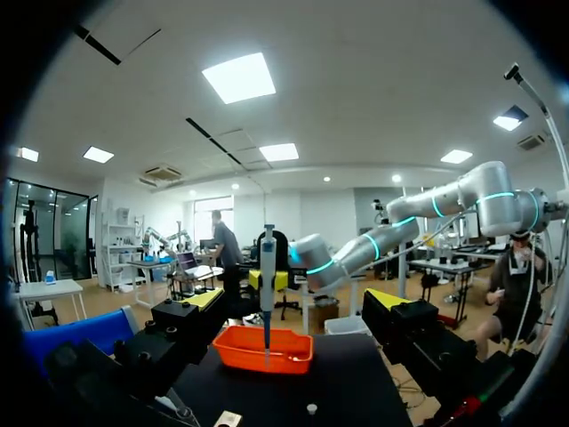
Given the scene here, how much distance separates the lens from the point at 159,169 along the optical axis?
10.108 ft

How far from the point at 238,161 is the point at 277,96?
192.0cm

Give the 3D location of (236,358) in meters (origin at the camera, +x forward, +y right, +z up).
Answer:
(0.430, -0.169, -0.400)

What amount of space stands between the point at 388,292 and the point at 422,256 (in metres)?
2.179

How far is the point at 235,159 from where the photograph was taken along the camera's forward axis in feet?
10.816

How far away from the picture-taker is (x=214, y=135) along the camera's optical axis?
2365 millimetres

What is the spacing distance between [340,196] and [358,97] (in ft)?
12.211

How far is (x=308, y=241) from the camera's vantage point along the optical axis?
0.553m

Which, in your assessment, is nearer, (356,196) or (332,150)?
(332,150)

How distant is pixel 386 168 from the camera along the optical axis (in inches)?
142.27

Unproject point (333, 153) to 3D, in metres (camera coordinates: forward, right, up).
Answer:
(3.283, 0.745, 1.281)

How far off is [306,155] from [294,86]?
5.928 ft

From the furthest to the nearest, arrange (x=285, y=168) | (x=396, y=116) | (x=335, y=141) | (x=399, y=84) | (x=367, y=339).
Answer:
1. (x=285, y=168)
2. (x=335, y=141)
3. (x=396, y=116)
4. (x=399, y=84)
5. (x=367, y=339)

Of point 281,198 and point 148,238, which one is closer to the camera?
point 148,238

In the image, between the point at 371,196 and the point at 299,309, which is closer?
the point at 299,309

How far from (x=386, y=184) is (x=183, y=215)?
6.489 metres

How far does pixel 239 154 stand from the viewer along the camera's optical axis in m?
3.113

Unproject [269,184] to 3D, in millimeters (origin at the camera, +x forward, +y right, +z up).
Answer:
(4788, -612, 981)

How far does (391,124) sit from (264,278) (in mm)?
2800

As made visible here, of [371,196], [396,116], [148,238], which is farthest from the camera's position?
[371,196]

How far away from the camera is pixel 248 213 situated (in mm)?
5430

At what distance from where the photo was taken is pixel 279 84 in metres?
1.525

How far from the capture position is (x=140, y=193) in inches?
150.38
